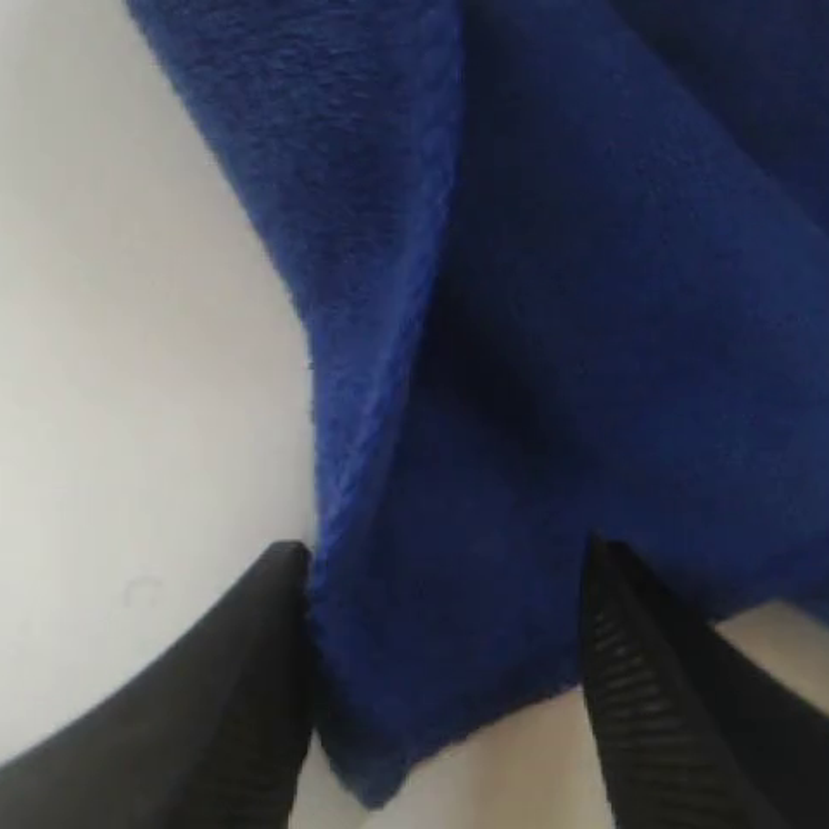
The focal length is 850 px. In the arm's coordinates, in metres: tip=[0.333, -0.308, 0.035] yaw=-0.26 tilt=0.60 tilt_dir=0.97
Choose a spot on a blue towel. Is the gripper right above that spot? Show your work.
Blue towel: at (636, 266)
Going straight down, the gripper lands at: (433, 599)
Gap right in the image ≈ 0.027 m
Gap up in the image ≈ 0.050 m
Image right, in the arm's axes = (cos(yaw), sin(yaw)) = (cos(-0.26), sin(-0.26)) = (0.966, -0.257)
Image up, in the arm's axes = (-sin(yaw), cos(yaw)) = (0.257, 0.966)
Move = gap right * image right + gap up * image up = 0.027 * (0.966, -0.257) + 0.050 * (0.257, 0.966) = (0.039, 0.041) m
New position = tip + move = (0.333, -0.308) + (0.039, 0.041) = (0.372, -0.267) m
Length of the move = sqrt(0.039^2 + 0.041^2) = 0.057 m
Lined up (within 0.02 m)? 0.057 >= 0.02, so no
